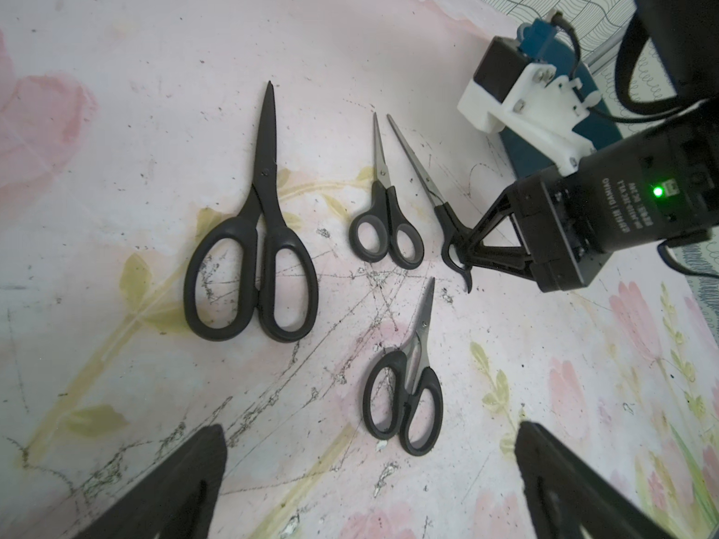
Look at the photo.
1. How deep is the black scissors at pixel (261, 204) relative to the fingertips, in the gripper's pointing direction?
Estimated 12.5cm.
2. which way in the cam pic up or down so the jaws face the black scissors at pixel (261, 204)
Go up.
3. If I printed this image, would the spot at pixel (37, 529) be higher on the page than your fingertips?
No.
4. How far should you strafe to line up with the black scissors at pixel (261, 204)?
6.7cm left, more or less.
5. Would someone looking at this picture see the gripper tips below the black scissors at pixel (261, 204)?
Yes.
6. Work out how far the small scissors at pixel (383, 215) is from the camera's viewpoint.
The depth is 23.6cm.
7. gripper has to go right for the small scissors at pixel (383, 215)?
Yes
